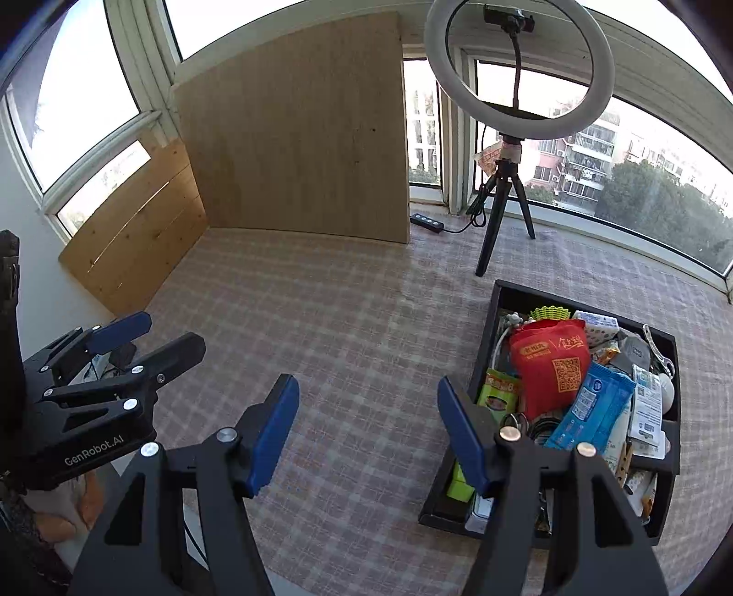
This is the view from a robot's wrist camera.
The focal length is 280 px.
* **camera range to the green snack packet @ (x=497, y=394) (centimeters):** 28.1
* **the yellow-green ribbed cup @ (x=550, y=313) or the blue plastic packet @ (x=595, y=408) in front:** blue plastic packet
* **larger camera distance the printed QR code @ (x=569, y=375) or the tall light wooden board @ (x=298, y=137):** tall light wooden board
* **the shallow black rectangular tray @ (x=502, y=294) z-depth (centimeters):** 36.2
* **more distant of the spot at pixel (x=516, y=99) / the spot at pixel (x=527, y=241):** spot at pixel (x=527, y=241)
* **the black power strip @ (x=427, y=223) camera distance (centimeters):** 50.4
